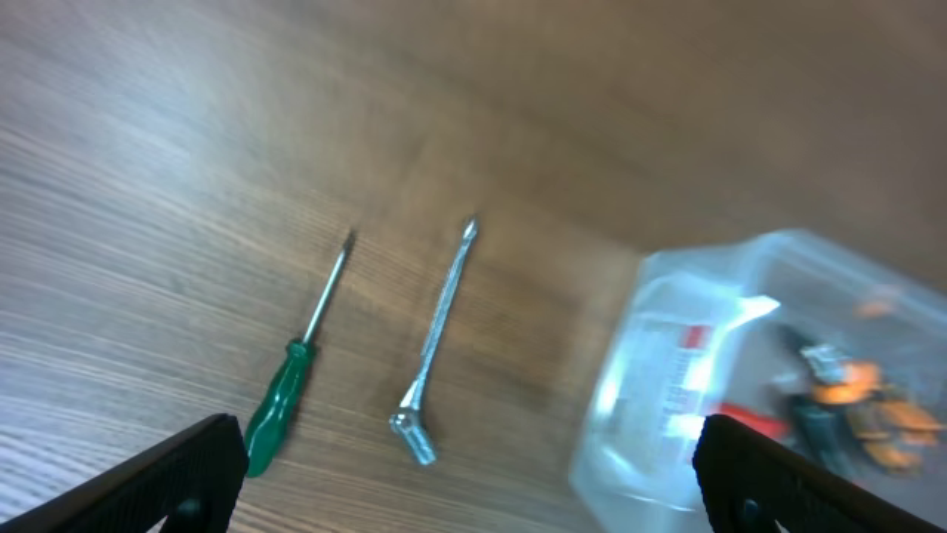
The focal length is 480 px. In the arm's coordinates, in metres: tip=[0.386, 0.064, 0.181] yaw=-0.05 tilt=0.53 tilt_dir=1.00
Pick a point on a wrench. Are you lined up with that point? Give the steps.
Wrench: pixel (406, 422)
Where the gripper would land: (381, 325)
Offset right in the image ≈ 0.013 m
Offset up in the image ≈ -0.054 m
Image right, in the arm's axes = (cos(yaw), sin(yaw)) = (cos(-0.05), sin(-0.05)) = (0.999, -0.050)
Image up, in the arm's axes = (-sin(yaw), cos(yaw)) = (0.050, 0.999)
Move = offset right * image right + offset up * image up = 0.013 * (0.999, -0.050) + (-0.054) * (0.050, 0.999) = (0.010, -0.055) m
Target = tip + move = (0.386, 0.064) + (0.010, -0.055) = (0.396, 0.009) m
Length of the move = sqrt(0.010^2 + (-0.055)^2) = 0.056 m
Lined up (within 0.02 m)? 0.056 >= 0.02, so no
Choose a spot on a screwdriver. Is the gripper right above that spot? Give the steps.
Screwdriver: pixel (264, 437)
Where the gripper would land: (381, 325)
Offset right in the image ≈ -0.061 m
Offset up in the image ≈ -0.056 m
Image right, in the arm's axes = (cos(yaw), sin(yaw)) = (cos(-0.05), sin(-0.05)) = (0.999, -0.050)
Image up, in the arm's axes = (-sin(yaw), cos(yaw)) = (0.050, 0.999)
Move = offset right * image right + offset up * image up = -0.061 * (0.999, -0.050) + (-0.056) * (0.050, 0.999) = (-0.064, -0.053) m
Target = tip + move = (0.386, 0.064) + (-0.064, -0.053) = (0.322, 0.011) m
Length of the move = sqrt((-0.064)^2 + (-0.053)^2) = 0.083 m
Lined up (within 0.02 m)? 0.083 >= 0.02, so no
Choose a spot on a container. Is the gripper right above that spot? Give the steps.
Container: pixel (699, 357)
Where the gripper would land: (381, 325)
Offset right in the image ≈ 0.138 m
Offset up in the image ≈ -0.007 m
Image right, in the arm's axes = (cos(yaw), sin(yaw)) = (cos(-0.05), sin(-0.05)) = (0.999, -0.050)
Image up, in the arm's axes = (-sin(yaw), cos(yaw)) = (0.050, 0.999)
Move = offset right * image right + offset up * image up = 0.138 * (0.999, -0.050) + (-0.007) * (0.050, 0.999) = (0.138, -0.014) m
Target = tip + move = (0.386, 0.064) + (0.138, -0.014) = (0.524, 0.050) m
Length of the move = sqrt(0.138^2 + (-0.014)^2) = 0.139 m
Lined up (within 0.02 m)? 0.139 >= 0.02, so no
